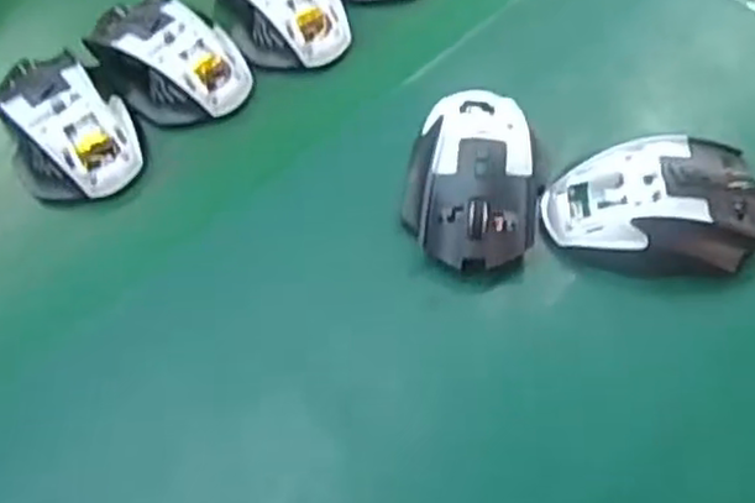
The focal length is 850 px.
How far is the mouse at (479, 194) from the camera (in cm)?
46.7
